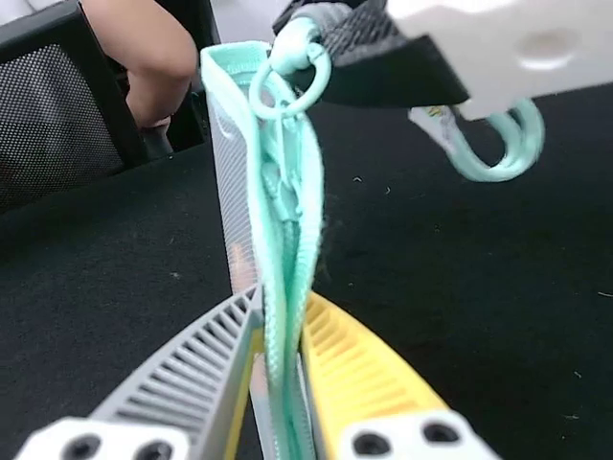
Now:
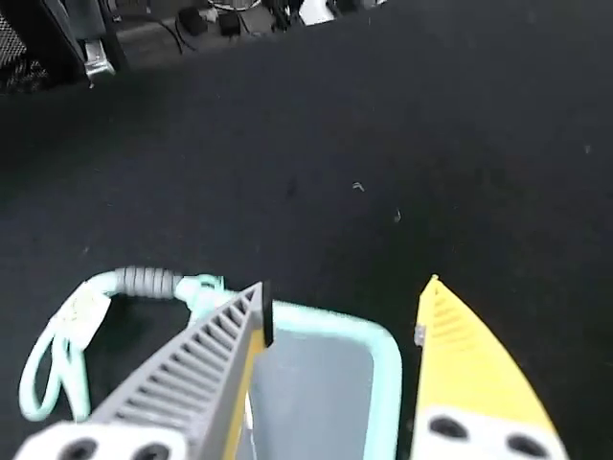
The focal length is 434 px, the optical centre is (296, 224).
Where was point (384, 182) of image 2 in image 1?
[369, 171]
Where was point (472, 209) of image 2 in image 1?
[436, 175]
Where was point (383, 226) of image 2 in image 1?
[372, 194]
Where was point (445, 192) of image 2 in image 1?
[414, 169]
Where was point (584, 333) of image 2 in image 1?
[537, 232]
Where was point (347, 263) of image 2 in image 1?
[349, 218]
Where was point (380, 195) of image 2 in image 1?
[367, 178]
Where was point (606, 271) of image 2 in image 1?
[546, 194]
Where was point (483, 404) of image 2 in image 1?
on the gripper
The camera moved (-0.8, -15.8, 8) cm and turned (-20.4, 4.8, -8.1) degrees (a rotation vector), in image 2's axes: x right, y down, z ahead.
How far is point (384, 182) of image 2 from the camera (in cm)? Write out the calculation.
In image 1: (369, 171)
Lens distortion: small
Without the rotation = (369, 171) rotated by (20.4, -4.8, 8.1) degrees = (357, 12)
Shift in y = 12 - 182 = -170 px
Pixels from centre = 12 - 224 = -212 px
Depth = (focal length × move down - pixels from centre × move ahead) / shift = (434 × (-15.8) - (-212) × 8) / (-170) = (-6857.2 - (-1696)) / (-170) = -5161.2 / (-170) = 30.4 cm
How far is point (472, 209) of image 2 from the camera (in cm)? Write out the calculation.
In image 1: (436, 175)
Lens distortion: small
Without the rotation = (436, 175) rotated by (20.4, -4.8, 8.1) degrees = (426, 29)
Shift in y = 29 - 209 = -180 px
Pixels from centre = 29 - 224 = -195 px
Depth = (focal length × move down - pixels from centre × move ahead) / shift = (434 × (-15.8) - (-195) × 8) / (-180) = (-6857.2 - (-1560)) / (-180) = -5297.2 / (-180) = 29.4 cm
